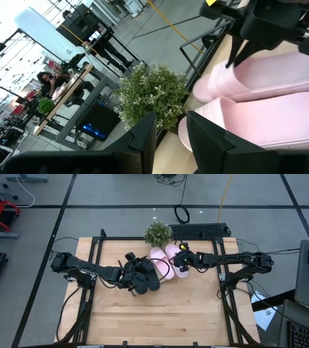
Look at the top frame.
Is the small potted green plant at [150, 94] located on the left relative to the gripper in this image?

yes

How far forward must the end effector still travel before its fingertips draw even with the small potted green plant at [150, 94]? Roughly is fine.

Looks like 21 cm.

